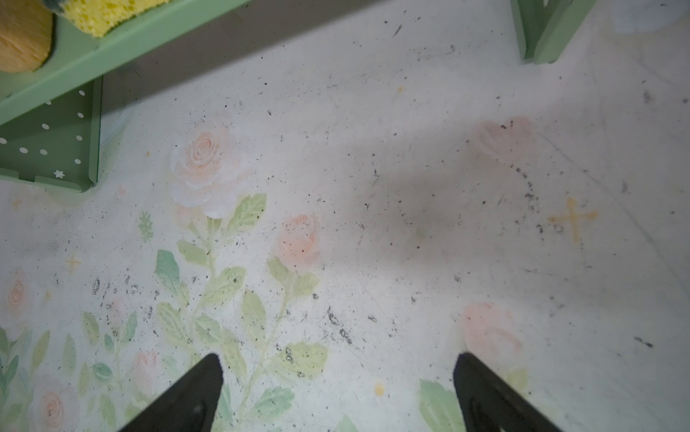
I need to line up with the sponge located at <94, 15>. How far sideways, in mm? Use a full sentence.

Measured left/right from the fingertips, the sponge located at <94, 15> sits 110 mm left.

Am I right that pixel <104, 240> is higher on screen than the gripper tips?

Yes.

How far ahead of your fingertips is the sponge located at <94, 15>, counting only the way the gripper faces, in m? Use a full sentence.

The along-axis distance from the fingertips to the sponge located at <94, 15> works out to 0.08 m.

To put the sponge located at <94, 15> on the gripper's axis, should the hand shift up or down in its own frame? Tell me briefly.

Move up.

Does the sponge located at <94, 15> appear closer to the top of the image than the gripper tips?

Yes.

